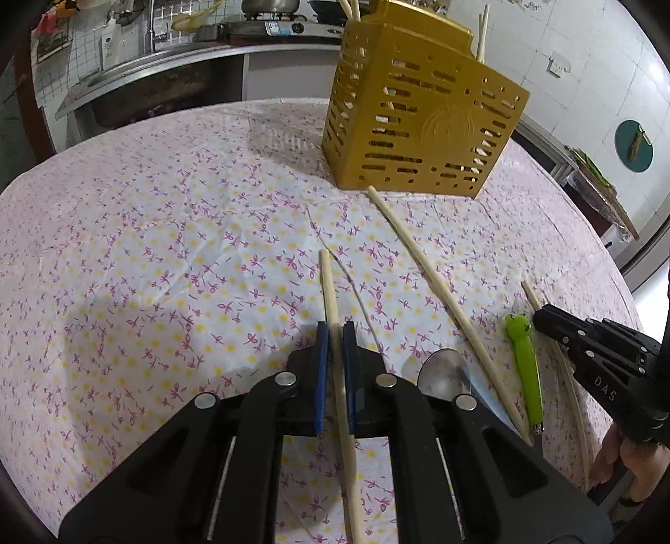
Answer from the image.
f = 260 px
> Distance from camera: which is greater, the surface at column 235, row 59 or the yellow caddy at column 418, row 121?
The surface at column 235, row 59
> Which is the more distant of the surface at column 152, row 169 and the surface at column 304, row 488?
The surface at column 152, row 169
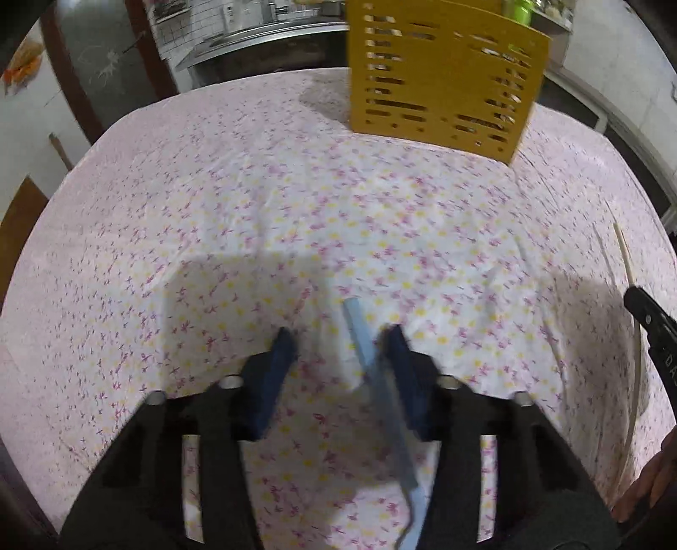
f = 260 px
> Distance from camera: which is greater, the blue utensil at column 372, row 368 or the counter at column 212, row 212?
The counter
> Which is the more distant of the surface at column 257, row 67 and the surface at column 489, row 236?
The surface at column 257, row 67
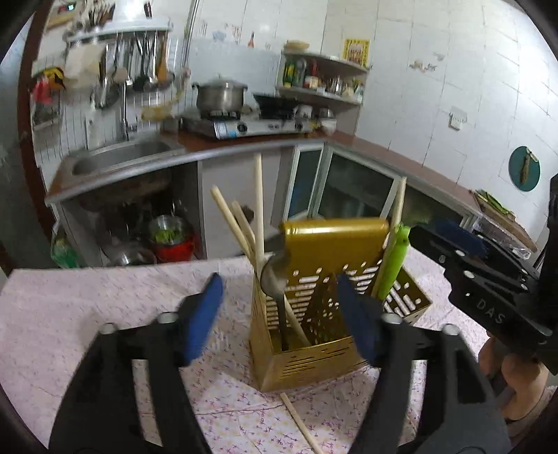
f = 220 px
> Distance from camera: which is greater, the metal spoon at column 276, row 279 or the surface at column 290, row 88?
The surface at column 290, row 88
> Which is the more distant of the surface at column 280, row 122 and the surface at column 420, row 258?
The surface at column 280, row 122
